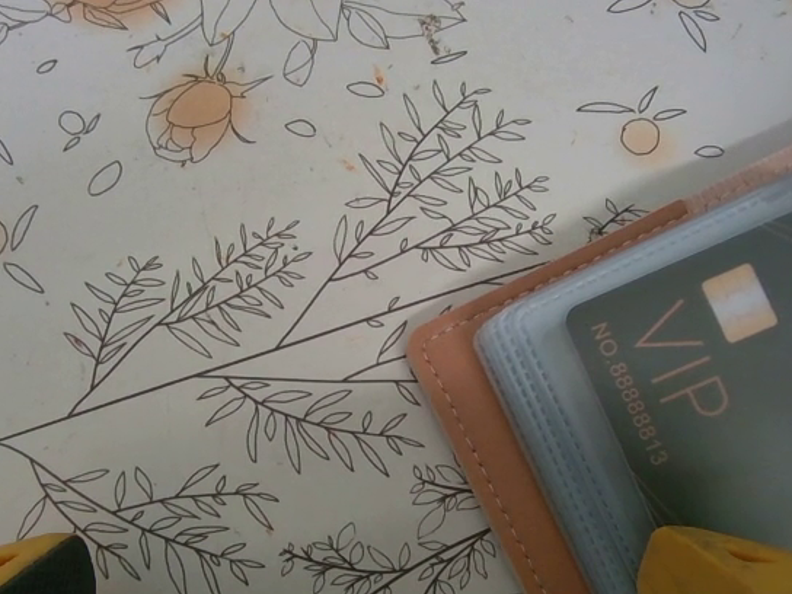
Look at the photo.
[request] Along the gripper's forward direction, how far do the fingertips have left to the dark VIP credit card located at <711, 390>? [centimeters]
[reply] 1.2
[request] Determine how far the end effector tips are from the tan card holder located at <478, 434>. [centimeters]
[reply] 3.0
[request] Report the dark VIP credit card located at <711, 390>'s offset above or below the gripper's aim line in the gripper frame. [centimeters]
[reply] up by 2.5
[request] Tell me which way, left or right, the TCP should go for the dark VIP credit card located at <711, 390>.
[reply] right
